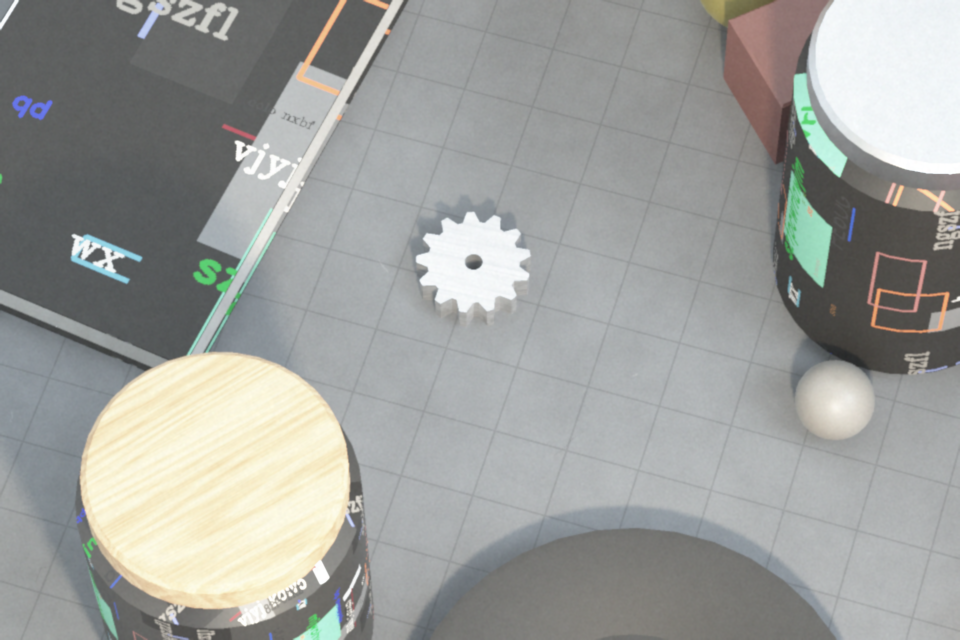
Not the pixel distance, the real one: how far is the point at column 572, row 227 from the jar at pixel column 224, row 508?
0.23m.
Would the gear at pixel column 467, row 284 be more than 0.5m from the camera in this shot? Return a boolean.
True
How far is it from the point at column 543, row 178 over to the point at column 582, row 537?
0.15m.
